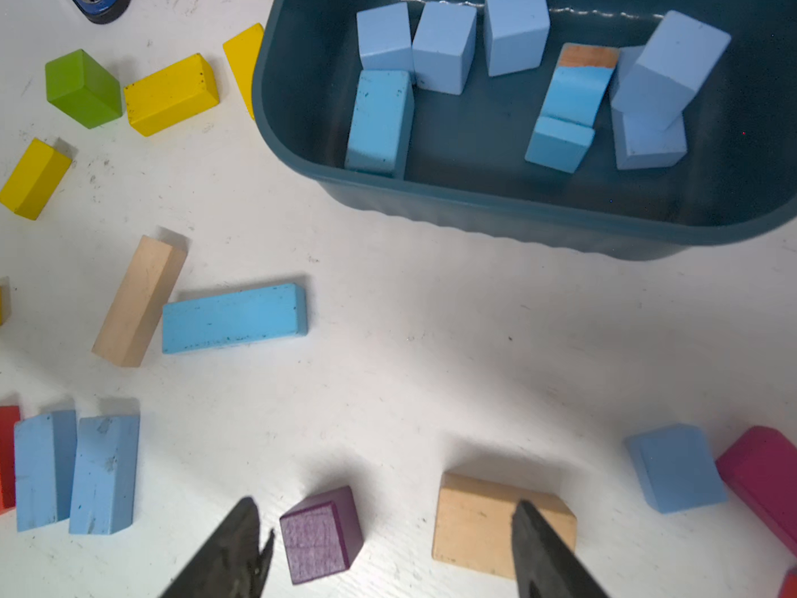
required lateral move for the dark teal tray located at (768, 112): Right.
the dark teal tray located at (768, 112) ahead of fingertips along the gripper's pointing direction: 131 millimeters.
